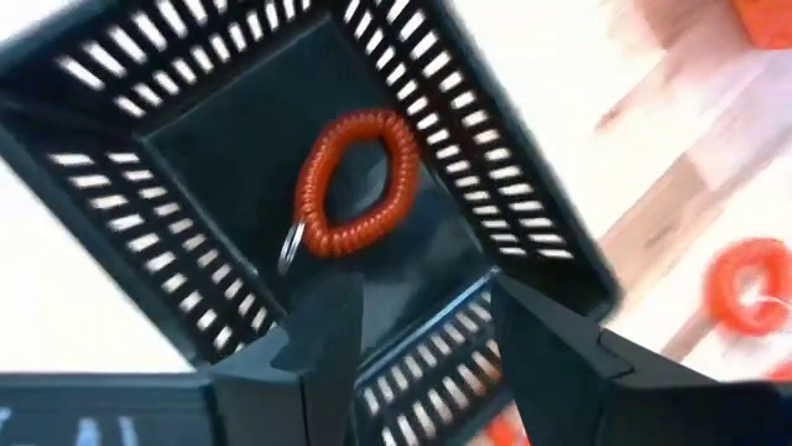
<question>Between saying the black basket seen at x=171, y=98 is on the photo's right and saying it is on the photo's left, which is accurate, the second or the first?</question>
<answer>the second</answer>
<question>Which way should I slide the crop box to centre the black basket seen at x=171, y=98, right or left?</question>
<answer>left</answer>
